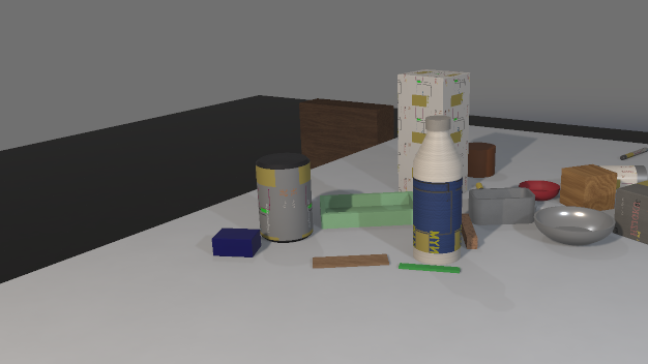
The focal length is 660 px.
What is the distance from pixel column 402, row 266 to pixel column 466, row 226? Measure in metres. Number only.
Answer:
0.135
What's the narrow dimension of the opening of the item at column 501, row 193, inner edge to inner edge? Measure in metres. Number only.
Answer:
0.043
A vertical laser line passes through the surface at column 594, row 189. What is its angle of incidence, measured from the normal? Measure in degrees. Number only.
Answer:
90
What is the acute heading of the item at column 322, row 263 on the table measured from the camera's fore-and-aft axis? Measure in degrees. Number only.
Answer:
89
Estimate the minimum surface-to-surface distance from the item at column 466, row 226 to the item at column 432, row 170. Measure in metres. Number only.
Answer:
0.015
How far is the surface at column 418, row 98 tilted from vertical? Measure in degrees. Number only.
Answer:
0
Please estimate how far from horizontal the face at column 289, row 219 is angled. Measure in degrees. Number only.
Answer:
90
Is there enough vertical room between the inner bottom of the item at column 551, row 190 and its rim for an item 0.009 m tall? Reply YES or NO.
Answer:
YES
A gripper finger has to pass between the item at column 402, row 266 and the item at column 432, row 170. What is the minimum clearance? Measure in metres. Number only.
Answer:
0.009
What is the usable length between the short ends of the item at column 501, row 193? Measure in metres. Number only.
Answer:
0.081
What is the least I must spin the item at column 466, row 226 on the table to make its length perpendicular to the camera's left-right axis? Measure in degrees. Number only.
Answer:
5
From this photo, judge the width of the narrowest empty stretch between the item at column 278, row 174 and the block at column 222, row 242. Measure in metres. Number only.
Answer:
0.016
